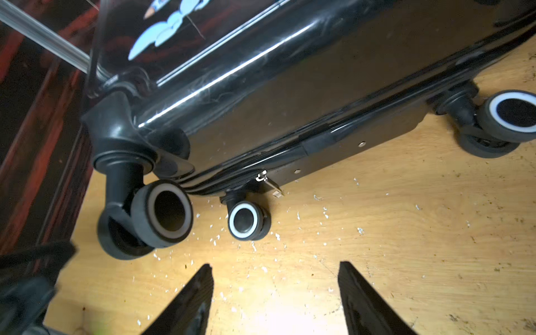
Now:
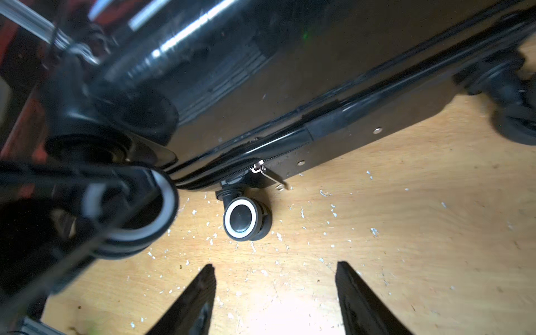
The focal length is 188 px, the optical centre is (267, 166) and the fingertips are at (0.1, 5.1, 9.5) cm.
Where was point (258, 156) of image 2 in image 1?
[261, 167]
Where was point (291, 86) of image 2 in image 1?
[289, 115]
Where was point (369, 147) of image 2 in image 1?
[356, 157]
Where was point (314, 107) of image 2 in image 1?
[308, 129]
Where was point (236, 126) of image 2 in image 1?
[245, 144]
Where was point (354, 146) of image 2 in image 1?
[343, 157]
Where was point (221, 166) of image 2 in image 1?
[229, 175]
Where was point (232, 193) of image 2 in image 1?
[235, 198]
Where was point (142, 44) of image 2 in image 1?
[180, 89]
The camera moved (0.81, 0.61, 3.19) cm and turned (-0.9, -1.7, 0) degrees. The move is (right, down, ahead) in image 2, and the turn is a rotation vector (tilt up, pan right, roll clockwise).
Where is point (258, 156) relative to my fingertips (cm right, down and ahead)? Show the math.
Match in image 1: (261, 167)
Lens distortion: small
With the camera's turn undone = (261, 167) rotated by (0.9, 1.7, 0) degrees = (267, 164)
Disparity in x = 267 - 258 = 9 px, too small to triangulate
Estimated depth ≈ 15.7 cm
Right of the camera = (x - centre x) × depth / focal length = (258 - 267) × 15.7 / 188 = -0.8 cm
Down from the camera = (y - centre y) × depth / focal length = (156 - 166) × 15.7 / 188 = -0.8 cm
From the fingertips = (right, down, depth) - fingertips = (-0.8, -0.8, 15.7) - (0.1, 5.1, 9.5) = (-0.9, -5.9, 6.2) cm
Would the fingertips close on that exact spot? no
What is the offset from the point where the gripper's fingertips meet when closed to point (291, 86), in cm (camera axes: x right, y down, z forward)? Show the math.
Match in image 1: (289, 115)
Lens distortion: small, but non-square pixels can throw off triangulation
Estimated depth ≈ 11.0 cm
Right of the camera ≈ 1.4 cm
Down from the camera ≈ -4.3 cm
From the fingertips = (right, down, depth) - fingertips = (1.4, -4.3, 11.0) - (0.1, 5.1, 9.5) = (1.3, -9.4, 1.5) cm
Would the fingertips close on that exact spot? no
